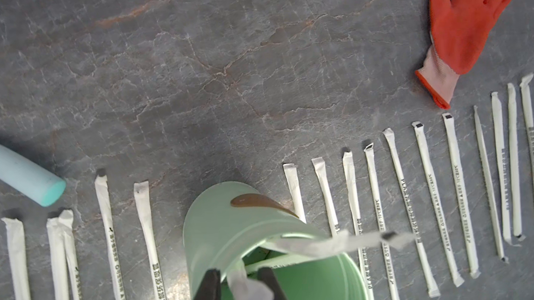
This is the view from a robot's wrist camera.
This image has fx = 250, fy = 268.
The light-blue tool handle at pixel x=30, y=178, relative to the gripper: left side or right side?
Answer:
left
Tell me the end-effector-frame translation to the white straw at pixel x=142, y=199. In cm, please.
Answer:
left: 9.5, then down: 8.1, then forward: 14.6
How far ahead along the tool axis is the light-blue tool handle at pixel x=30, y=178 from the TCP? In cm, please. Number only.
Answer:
11.7
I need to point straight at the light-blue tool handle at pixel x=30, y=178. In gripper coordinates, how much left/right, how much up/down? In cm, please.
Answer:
left: 17.5, then down: 3.7
